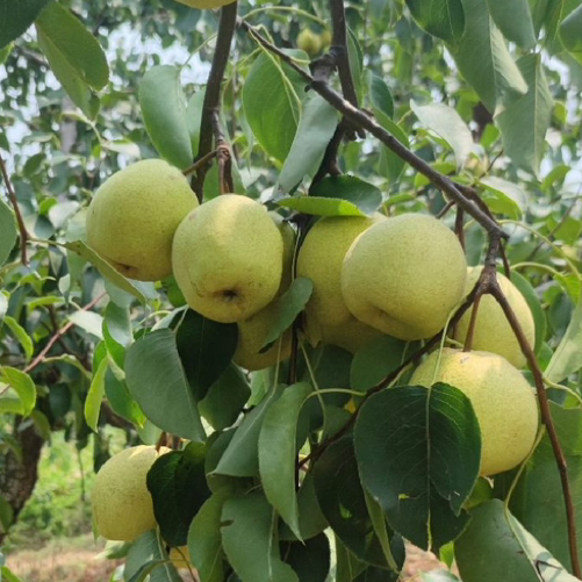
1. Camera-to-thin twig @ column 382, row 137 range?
Roughly 70cm from the viewpoint.
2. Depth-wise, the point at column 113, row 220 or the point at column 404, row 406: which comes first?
It looks like the point at column 404, row 406 is nearer.
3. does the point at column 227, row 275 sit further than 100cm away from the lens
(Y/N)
N
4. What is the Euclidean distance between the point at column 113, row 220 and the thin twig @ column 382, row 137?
Looks like 15cm.
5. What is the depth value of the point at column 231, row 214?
Approximately 65cm.
